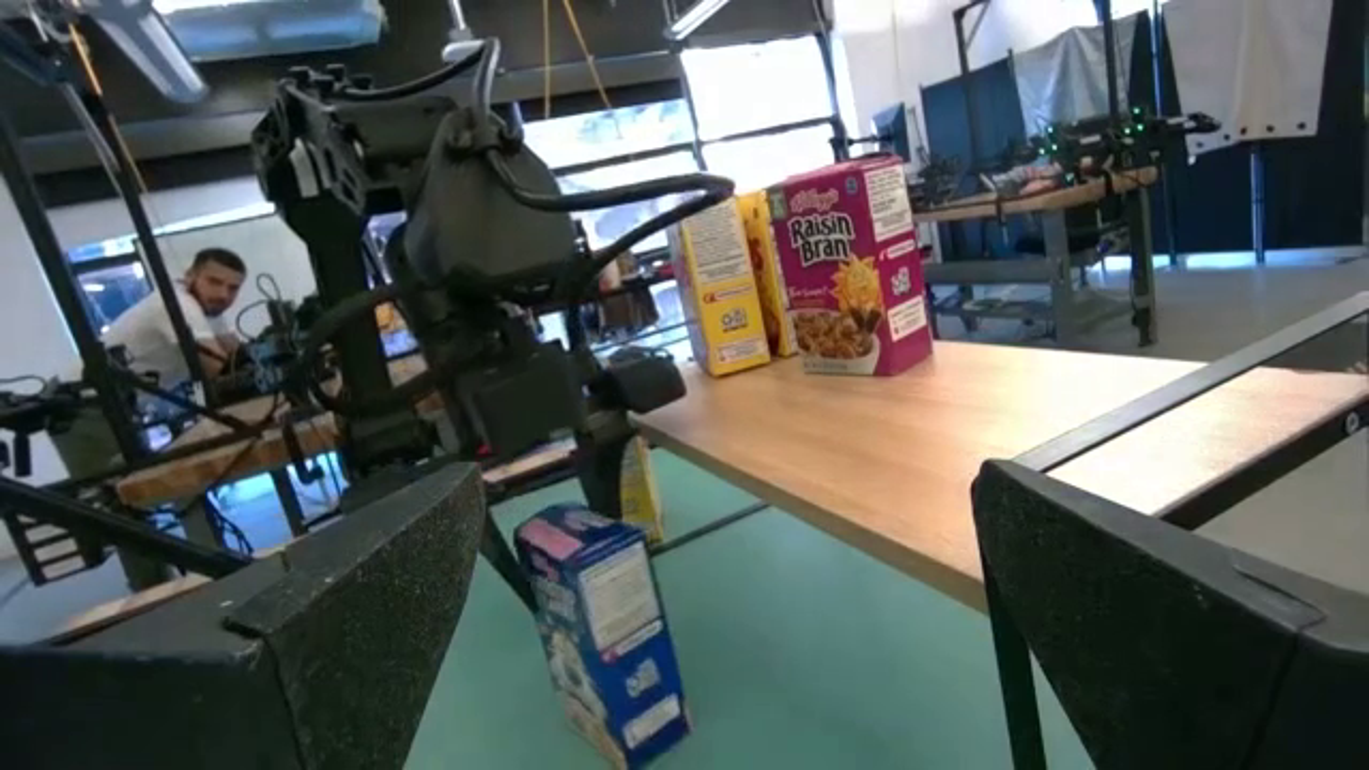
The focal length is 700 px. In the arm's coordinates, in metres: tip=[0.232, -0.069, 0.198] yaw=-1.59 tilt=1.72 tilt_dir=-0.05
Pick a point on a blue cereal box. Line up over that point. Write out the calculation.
Blue cereal box: at (606, 629)
Going straight down, the gripper lands: below the image
Error right in the image ≈ -0.078 m
Error up in the image ≈ 0.214 m
Image right, in the arm's axes = (cos(yaw), sin(yaw)) = (cos(-1.59), sin(-1.59)) = (-0.019, -1.000)
Image up, in the arm's axes = (-sin(yaw), cos(yaw)) = (1.000, -0.019)
Move = error right × image right + error up × image up = -0.078 × (-0.019, -1.000) + 0.214 × (1.000, -0.019) = (0.215, 0.074) m
Target = tip + move = (0.232, -0.069) + (0.215, 0.074) = (0.447, 0.005) m
Length of the move = √(0.215² + 0.074²) = 0.227 m
Already lined up (within 0.02 m)? 0.227 ≥ 0.02, so no
